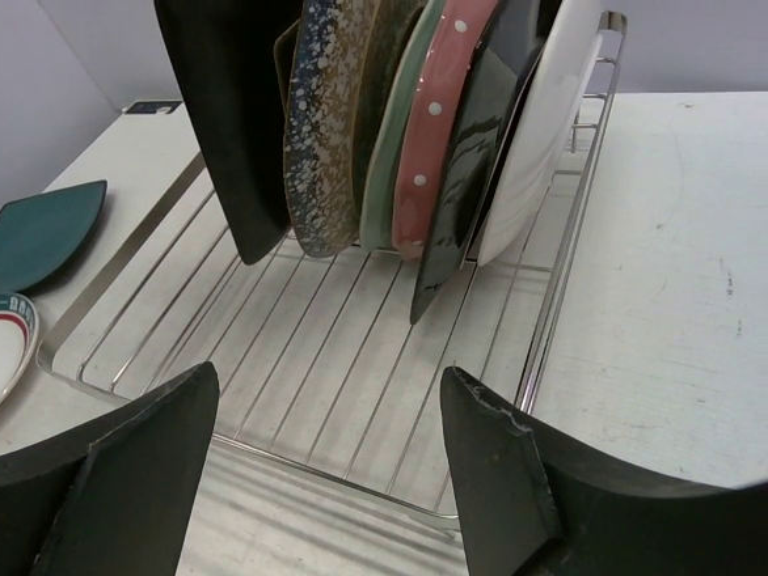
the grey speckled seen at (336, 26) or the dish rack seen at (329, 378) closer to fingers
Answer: grey speckled
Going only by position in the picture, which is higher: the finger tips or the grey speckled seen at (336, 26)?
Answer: the grey speckled seen at (336, 26)
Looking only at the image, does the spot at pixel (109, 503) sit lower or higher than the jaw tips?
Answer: lower
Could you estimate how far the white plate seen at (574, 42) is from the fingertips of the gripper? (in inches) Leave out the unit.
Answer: 8.6
